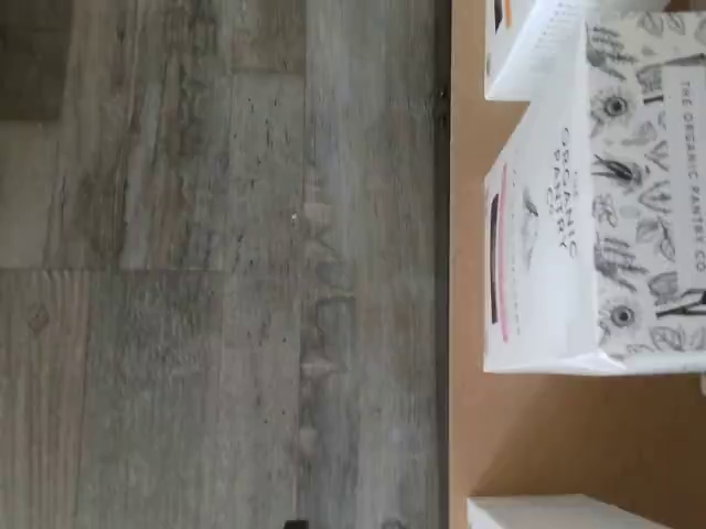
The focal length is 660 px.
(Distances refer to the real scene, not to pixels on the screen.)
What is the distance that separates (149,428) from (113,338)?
6.5cm

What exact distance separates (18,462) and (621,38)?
0.428 m

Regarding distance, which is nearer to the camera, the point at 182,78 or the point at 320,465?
the point at 320,465

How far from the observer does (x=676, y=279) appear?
21.2 centimetres

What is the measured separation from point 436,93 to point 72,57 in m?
0.268

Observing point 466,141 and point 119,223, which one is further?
point 119,223

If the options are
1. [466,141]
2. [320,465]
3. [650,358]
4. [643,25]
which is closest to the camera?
[650,358]

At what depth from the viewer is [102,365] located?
0.450m

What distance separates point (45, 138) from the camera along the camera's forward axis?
478 mm

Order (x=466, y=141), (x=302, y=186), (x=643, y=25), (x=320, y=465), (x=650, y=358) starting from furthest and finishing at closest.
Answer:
(x=302, y=186) > (x=320, y=465) > (x=466, y=141) > (x=643, y=25) > (x=650, y=358)

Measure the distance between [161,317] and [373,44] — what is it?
0.829ft

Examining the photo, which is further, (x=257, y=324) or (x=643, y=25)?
(x=257, y=324)

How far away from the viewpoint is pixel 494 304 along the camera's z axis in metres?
0.352

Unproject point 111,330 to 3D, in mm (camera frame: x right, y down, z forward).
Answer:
(-171, 36, 455)

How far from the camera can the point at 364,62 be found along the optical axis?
1.630ft

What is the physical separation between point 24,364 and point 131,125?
0.181m

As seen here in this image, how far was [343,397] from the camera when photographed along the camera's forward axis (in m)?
0.454

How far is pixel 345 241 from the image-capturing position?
1.552 ft

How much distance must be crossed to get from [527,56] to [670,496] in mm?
257

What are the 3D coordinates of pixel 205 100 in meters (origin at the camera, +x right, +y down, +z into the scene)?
(-0.114, -0.128, 0.487)

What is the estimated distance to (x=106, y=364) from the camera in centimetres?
45.1

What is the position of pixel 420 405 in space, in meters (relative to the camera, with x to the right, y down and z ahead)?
(0.040, 0.088, 0.456)

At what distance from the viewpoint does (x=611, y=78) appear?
8.98 inches
